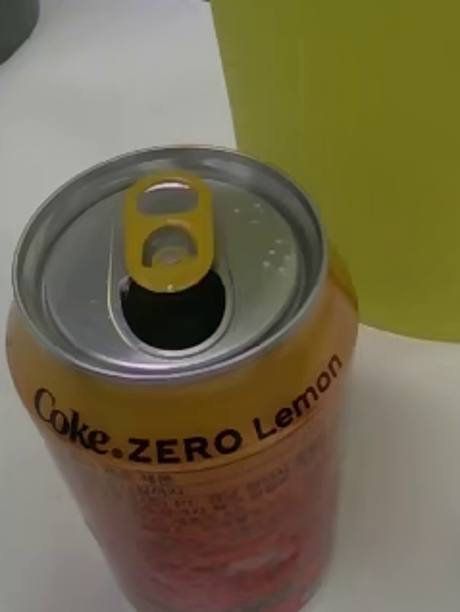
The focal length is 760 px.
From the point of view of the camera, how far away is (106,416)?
0.396ft

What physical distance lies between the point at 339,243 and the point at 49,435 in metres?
0.141

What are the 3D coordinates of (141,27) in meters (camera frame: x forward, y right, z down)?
(0.417, -0.049, -0.155)

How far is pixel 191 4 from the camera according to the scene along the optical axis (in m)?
0.429

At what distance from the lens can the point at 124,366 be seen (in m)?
0.119

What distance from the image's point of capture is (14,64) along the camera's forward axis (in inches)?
15.93

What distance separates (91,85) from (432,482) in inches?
10.33

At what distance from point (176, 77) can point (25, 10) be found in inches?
3.99

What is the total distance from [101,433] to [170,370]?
0.017 meters

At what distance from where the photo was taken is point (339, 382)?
13.3 cm

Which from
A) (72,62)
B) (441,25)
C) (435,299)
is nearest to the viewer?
(441,25)

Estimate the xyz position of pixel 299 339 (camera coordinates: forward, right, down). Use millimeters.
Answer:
(123, 11, 5)

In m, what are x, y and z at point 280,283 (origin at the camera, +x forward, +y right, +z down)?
(0.127, 0.008, -0.004)

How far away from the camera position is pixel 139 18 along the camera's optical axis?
0.424 m

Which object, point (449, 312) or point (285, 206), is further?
point (449, 312)

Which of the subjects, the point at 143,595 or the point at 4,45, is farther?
the point at 4,45

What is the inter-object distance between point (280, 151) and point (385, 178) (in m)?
0.039

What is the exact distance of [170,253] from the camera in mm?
132

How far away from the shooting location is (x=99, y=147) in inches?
13.81

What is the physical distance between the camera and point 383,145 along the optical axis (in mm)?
205

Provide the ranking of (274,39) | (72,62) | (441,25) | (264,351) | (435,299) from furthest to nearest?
(72,62), (435,299), (274,39), (441,25), (264,351)

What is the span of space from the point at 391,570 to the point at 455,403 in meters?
0.061
